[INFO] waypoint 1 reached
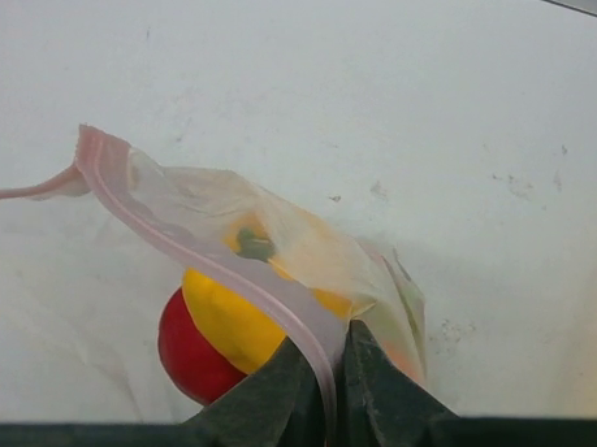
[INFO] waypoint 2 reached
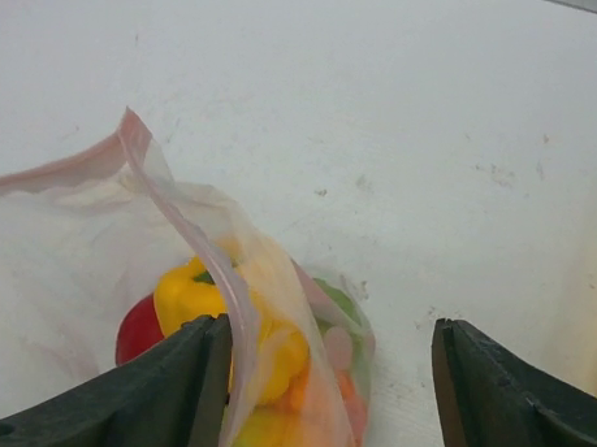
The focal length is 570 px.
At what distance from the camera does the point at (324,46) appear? Approx. 0.573m
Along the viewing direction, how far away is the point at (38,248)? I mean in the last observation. Approx. 0.521m
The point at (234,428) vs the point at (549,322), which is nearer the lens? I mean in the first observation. The point at (234,428)
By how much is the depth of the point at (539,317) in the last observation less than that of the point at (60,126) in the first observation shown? 0.133m
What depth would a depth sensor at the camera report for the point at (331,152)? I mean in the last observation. Approx. 0.521m
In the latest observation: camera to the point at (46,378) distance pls Approx. 0.473m
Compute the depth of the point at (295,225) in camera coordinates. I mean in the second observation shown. Approx. 0.497m
